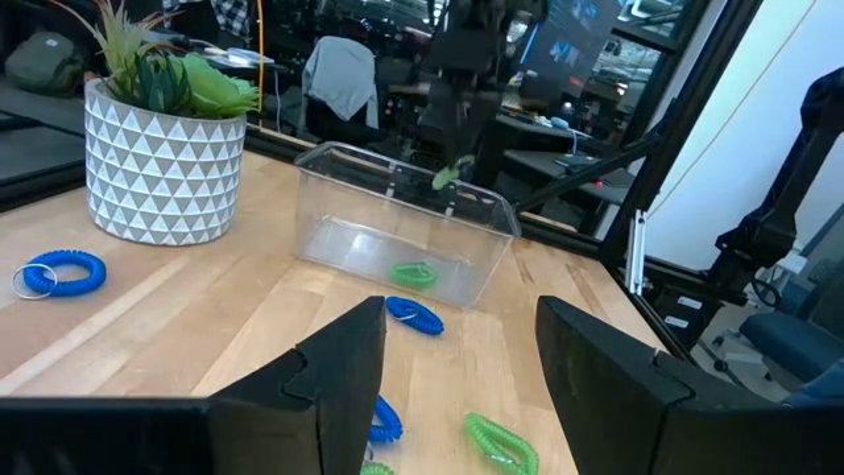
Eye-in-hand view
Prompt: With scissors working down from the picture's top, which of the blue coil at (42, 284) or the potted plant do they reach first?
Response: the potted plant

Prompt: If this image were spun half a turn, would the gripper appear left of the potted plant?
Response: yes

